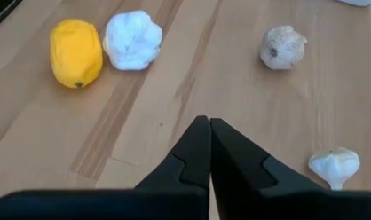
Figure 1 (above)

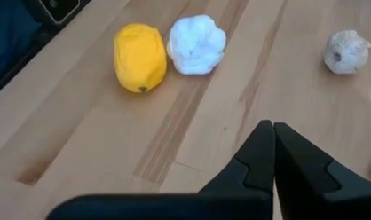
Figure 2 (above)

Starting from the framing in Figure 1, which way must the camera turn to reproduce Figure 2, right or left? left
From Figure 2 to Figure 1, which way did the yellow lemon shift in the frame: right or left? left
